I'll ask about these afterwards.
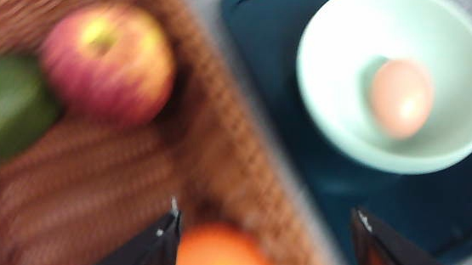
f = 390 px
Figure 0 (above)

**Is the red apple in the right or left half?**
Left.

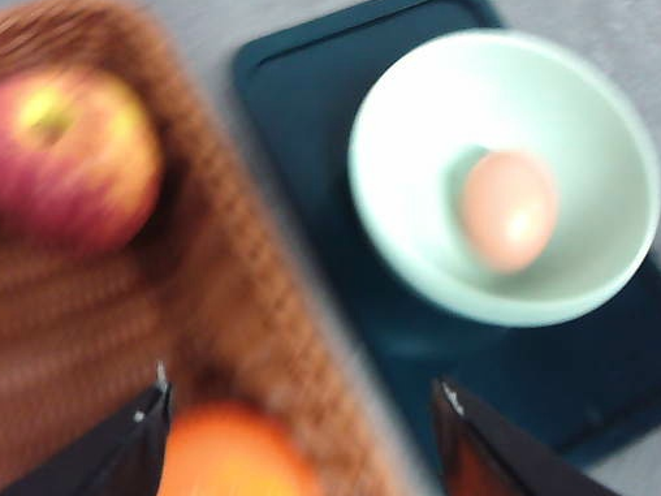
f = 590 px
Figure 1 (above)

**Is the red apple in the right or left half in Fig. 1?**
Left.

